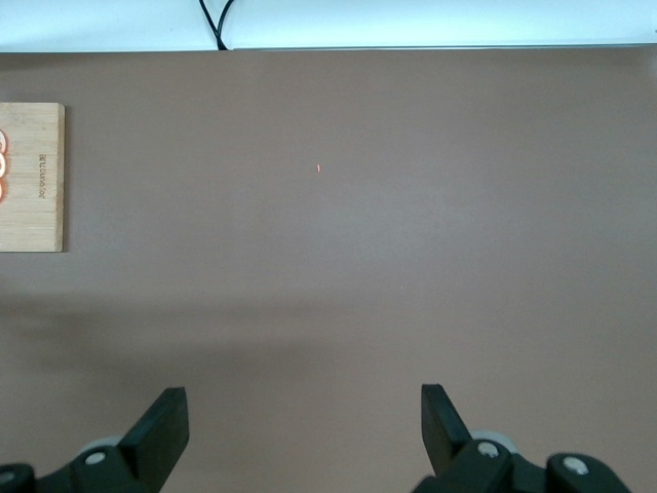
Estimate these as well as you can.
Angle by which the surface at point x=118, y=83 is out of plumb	90°
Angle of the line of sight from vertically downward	2°
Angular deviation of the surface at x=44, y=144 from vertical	88°
